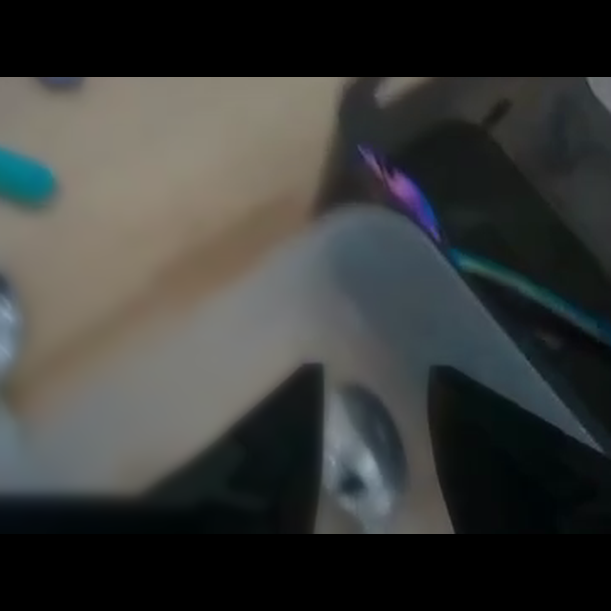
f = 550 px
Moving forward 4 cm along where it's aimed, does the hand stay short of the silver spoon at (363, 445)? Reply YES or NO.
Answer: YES
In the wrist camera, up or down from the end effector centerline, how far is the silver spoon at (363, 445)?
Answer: 7.8 cm down
